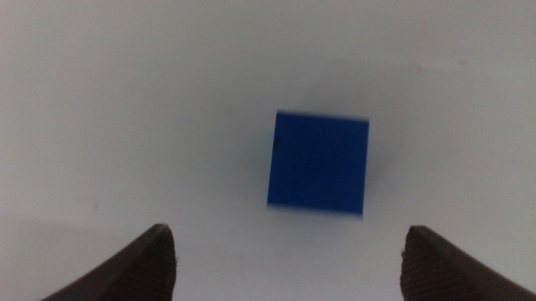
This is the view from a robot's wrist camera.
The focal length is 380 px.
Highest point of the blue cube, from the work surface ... 5 centimetres
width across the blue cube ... 5 centimetres
